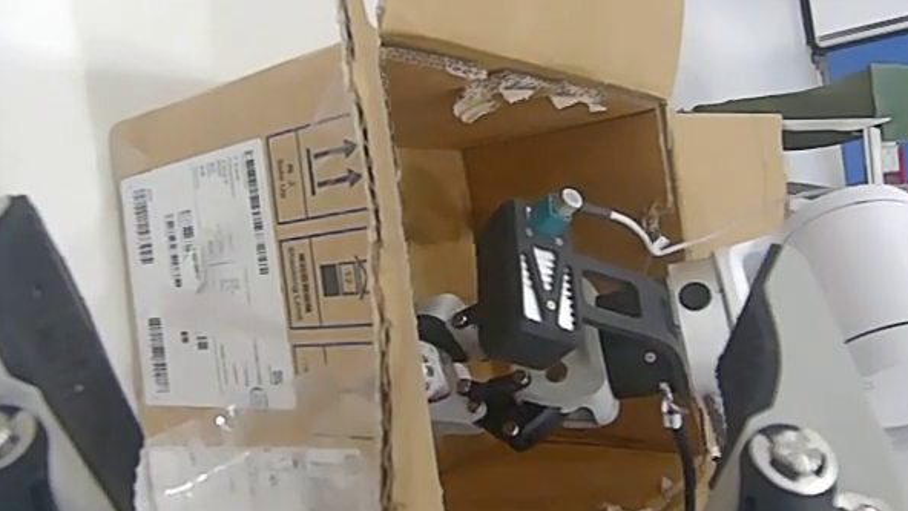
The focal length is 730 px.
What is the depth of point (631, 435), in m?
0.484
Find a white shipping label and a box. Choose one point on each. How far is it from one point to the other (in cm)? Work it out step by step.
White shipping label: at (210, 318), depth ≈ 29.6 cm
Box: at (292, 204), depth ≈ 26.2 cm
Gap across the image ≈ 5.9 cm
Depth gap = 29.6 - 26.2 = 3.4 cm
Distance = sqrt(gap across the image^2 + depth gap^2) = sqrt(5.9^2 + 3.4^2) = 6.8 cm
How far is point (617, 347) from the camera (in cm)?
35.9
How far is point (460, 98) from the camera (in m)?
0.355
